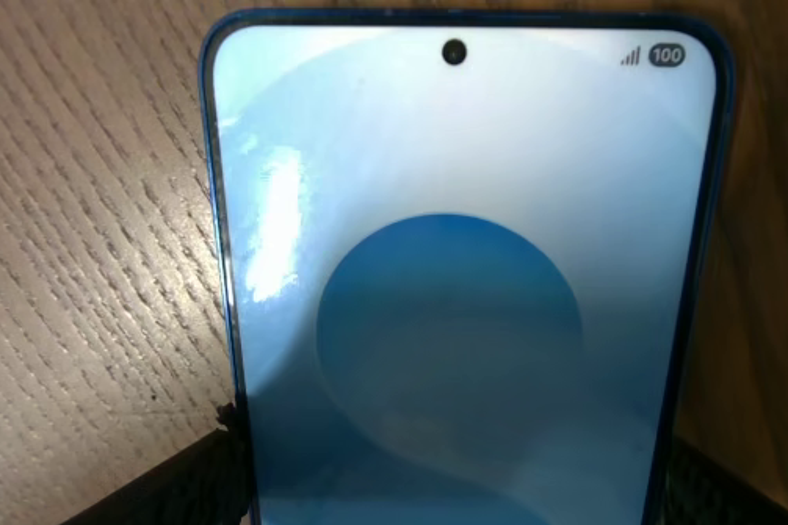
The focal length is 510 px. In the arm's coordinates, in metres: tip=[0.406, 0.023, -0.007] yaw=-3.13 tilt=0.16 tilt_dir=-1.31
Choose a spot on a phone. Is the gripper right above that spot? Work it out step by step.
Phone: pixel (464, 155)
Where the gripper would land: (447, 462)
Error right in the picture ≈ 0.003 m
Error up in the picture ≈ 0.056 m
Picture right, in the arm's axes = (cos(yaw), sin(yaw)) = (cos(-3.13), sin(-3.13)) = (-1.000, -0.012)
Picture up, in the arm's axes = (-sin(yaw), cos(yaw)) = (0.012, -1.000)
Move = error right · picture right + error up · picture up = 0.003 · (-1.000, -0.012) + 0.056 · (0.012, -1.000) = (-0.002, -0.056) m
New position = tip + move = (0.406, 0.023) + (-0.002, -0.056) = (0.404, -0.033) m
Length of the move = √((-0.002)² + (-0.056)²) = 0.056 m
Lined up (within 0.02 m)? 0.056 ≥ 0.02, so no
